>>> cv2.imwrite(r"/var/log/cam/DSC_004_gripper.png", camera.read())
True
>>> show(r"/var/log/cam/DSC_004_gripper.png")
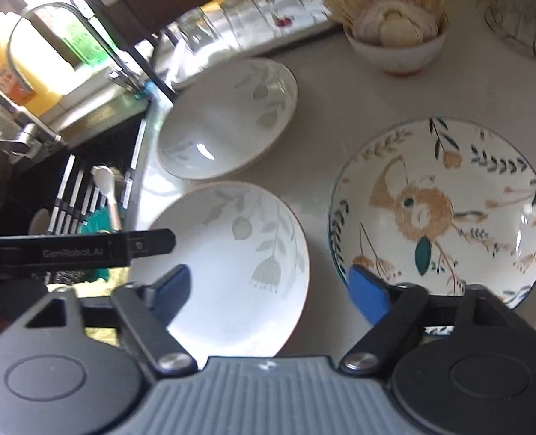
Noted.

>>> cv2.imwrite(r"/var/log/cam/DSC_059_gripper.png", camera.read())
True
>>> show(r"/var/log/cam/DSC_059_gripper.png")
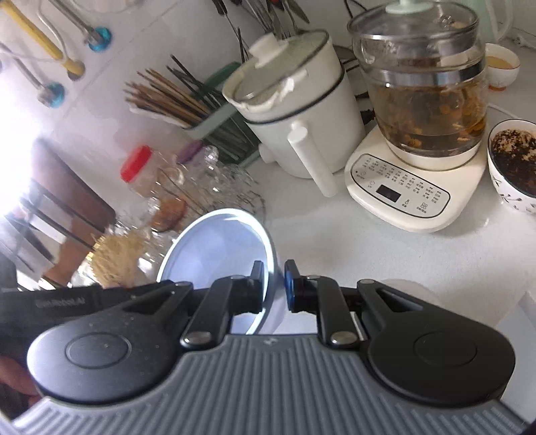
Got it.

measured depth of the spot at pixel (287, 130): 0.307 meters.
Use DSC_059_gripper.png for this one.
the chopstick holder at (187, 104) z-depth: 0.416 meters.
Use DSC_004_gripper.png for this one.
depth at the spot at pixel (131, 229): 0.368 meters.
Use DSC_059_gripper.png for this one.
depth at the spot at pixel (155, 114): 0.383 meters.
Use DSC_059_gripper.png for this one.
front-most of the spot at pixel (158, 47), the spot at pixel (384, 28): The spot at pixel (384, 28).
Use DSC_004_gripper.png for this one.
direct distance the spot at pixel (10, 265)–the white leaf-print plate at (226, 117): 0.305 meters.
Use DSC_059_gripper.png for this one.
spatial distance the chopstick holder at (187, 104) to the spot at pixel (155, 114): 0.065 meters.
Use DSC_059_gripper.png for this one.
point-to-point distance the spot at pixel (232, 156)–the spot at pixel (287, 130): 0.198 meters.
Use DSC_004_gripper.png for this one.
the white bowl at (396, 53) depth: 0.253 meters.
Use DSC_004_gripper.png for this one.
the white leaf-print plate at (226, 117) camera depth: 0.380 meters.
